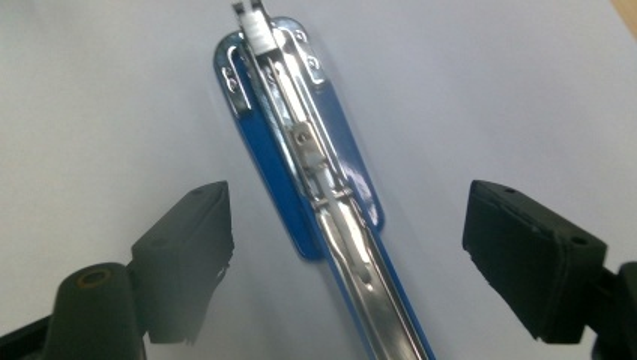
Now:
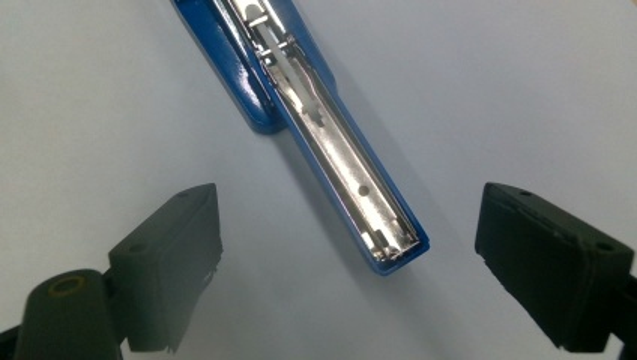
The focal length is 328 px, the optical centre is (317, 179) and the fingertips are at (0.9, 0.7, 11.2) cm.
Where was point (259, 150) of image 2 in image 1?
[302, 277]
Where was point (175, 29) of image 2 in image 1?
[232, 140]
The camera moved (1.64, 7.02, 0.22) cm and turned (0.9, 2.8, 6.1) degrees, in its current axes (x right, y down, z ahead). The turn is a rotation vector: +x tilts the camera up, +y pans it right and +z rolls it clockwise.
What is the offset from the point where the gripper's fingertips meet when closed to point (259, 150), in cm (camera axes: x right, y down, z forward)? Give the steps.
Match in image 1: (302, 277)
Lens distortion: small
With the camera's turn undone = (302, 277) rotated by (-0.9, -2.8, -6.1) degrees = (297, 285)
Disparity in y = 285 − 150 = 135 px
Pixels from centre = 285 − 179 = 106 px
Depth = (focal length × move down − pixels from centre × move ahead) / disparity = (328 × 7.02 − 106 × 0.22) / 135 = (2302.56 − 23.32) / 135 = 2279.24 / 135 = 16.9 cm
Right of the camera = (x − centre x) × depth / focal length = (259 − 317) × 16.9 / 328 = -3.0 cm
Down from the camera = (y − centre y) × depth / focal length = (150 − 179) × 16.9 / 328 = -1.5 cm
Offset = (right, down, depth) − fingertips = (-3.0, -1.5, 16.9) − (0.9, 0.7, 11.2) = (-3.9, -2.2, 5.7) cm
Between the fingers? no
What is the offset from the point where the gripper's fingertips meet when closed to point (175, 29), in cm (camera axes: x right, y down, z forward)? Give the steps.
Match in image 1: (232, 140)
Lens distortion: small
With the camera's turn undone = (232, 140) rotated by (-0.9, -2.8, -6.1) degrees = (211, 155)
Disparity in y = 155 − 29 = 126 px
Pixels from centre = 155 − 179 = -24 px
Depth = (focal length × move down − pixels from centre × move ahead) / disparity = (328 × 7.02 − (-24) × 0.22) / 126 = (2302.56 − (-5.28)) / 126 = 2307.84 / 126 = 18.3 cm
Right of the camera ≈ -8.1 cm
Down from the camera ≈ -8.5 cm
Offset = (right, down, depth) − fingertips = (-8.1, -8.5, 18.3) − (0.9, 0.7, 11.2) = (-9.0, -9.2, 7.1) cm
Between the fingers? no
